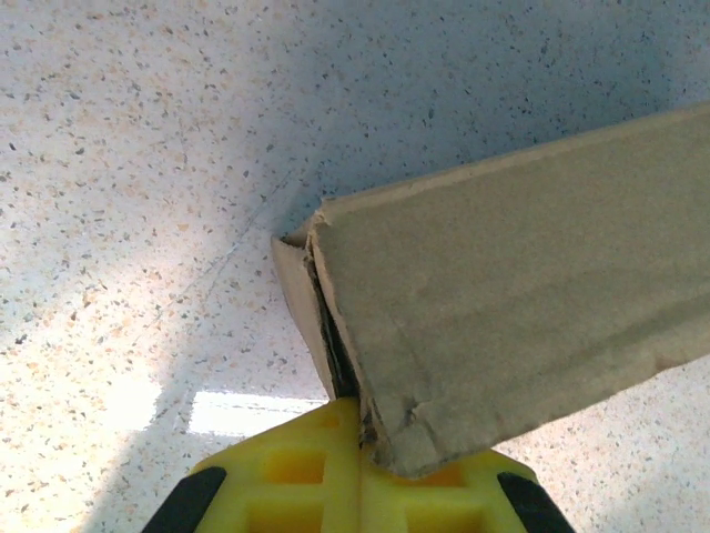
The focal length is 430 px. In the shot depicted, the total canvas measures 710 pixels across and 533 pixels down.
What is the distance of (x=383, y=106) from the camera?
0.243 meters

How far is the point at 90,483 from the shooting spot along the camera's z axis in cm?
22.8

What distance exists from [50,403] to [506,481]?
24.1cm

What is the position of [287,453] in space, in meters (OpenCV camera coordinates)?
(-0.011, 0.031, 0.071)

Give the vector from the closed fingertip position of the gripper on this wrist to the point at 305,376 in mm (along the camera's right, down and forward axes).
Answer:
(-30, 30, 157)

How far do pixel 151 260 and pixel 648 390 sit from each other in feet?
1.139

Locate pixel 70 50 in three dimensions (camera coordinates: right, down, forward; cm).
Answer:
(-13.5, -10.2, 20.3)

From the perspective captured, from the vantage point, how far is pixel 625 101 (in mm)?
281

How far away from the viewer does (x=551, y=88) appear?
267 mm

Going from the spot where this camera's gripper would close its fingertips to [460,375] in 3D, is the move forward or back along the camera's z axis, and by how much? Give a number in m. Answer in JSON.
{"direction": "back", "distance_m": 0.020}

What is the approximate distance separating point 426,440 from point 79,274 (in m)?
0.210

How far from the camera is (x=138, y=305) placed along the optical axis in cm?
22.4

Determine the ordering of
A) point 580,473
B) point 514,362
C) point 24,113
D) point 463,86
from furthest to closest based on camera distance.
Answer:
point 580,473 → point 463,86 → point 24,113 → point 514,362

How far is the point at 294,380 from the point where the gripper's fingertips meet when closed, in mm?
163

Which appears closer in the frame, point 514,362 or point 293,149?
point 514,362

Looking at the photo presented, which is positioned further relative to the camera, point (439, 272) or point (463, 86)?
point (463, 86)

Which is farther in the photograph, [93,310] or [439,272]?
[93,310]

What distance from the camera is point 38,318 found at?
0.699 ft

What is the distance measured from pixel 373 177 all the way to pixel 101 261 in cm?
15.0

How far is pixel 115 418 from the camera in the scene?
0.227 metres

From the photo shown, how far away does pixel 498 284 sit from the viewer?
0.273 feet

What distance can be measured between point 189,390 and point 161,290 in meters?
0.057

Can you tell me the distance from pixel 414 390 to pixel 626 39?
31.1cm

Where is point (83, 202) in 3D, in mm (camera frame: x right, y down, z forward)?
(-135, -31, 212)

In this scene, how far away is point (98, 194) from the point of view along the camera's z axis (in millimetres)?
213

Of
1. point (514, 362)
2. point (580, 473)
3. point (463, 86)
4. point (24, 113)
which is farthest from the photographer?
point (580, 473)

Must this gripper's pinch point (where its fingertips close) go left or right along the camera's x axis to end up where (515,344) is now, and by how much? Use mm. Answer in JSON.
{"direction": "right", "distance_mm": 27}
